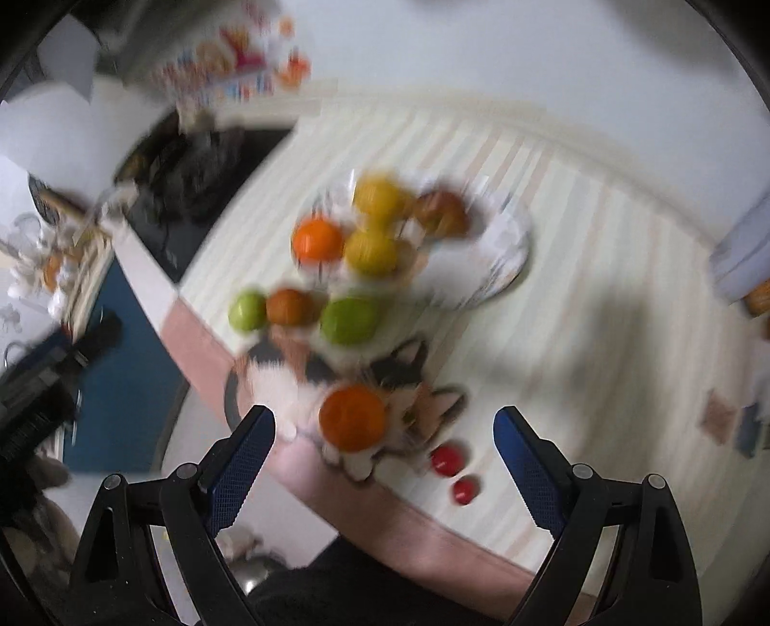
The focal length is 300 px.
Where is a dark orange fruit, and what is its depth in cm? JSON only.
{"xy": [289, 307], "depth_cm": 31.0}
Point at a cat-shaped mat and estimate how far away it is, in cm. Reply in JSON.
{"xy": [400, 381], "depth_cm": 30.3}
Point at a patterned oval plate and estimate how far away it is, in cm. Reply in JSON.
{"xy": [506, 251], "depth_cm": 29.0}
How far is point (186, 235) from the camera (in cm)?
49.7
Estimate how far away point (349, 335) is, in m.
0.29
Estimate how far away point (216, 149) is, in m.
0.53
